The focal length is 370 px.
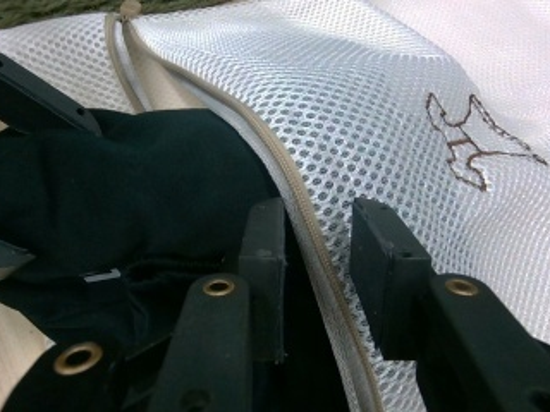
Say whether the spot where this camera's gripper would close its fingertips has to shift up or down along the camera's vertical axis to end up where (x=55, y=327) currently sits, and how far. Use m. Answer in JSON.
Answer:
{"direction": "down", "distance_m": 0.027}

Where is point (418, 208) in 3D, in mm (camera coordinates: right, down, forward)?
(48, 1, 124)

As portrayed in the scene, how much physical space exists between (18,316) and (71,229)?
0.338 ft

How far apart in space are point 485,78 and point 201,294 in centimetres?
28.1

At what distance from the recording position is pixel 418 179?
5.08 inches

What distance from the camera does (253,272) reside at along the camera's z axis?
72mm

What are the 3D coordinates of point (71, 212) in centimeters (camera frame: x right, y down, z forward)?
(-5.6, 0.2, 10.4)

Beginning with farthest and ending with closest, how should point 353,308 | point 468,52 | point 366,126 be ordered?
point 468,52, point 366,126, point 353,308

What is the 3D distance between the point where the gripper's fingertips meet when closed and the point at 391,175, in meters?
0.031

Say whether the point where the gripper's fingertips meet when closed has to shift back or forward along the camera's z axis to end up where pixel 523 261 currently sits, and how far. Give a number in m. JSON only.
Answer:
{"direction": "forward", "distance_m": 0.053}

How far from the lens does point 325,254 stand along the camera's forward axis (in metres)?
0.097

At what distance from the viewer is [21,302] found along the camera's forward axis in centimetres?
10.7

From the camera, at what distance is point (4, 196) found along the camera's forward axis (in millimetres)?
119

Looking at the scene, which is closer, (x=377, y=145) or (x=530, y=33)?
(x=377, y=145)

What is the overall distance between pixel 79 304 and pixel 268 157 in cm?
6.9

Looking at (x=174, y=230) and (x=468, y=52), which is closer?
(x=174, y=230)

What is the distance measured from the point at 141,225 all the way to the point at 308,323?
52 mm

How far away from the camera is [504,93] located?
258 millimetres

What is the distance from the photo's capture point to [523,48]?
0.286 metres

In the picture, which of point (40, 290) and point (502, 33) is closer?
point (40, 290)

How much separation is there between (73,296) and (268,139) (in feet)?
0.233

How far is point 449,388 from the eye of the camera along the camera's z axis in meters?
0.061

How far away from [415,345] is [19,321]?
173 millimetres

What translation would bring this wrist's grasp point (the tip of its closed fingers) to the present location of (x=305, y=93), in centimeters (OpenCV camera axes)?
(-0.3, -4.3, 0.3)

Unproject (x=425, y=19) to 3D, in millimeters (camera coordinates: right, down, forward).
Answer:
(120, -148, 292)

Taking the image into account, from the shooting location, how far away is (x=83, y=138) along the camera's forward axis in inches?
4.30

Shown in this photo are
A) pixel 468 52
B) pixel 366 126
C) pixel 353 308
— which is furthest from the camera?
pixel 468 52
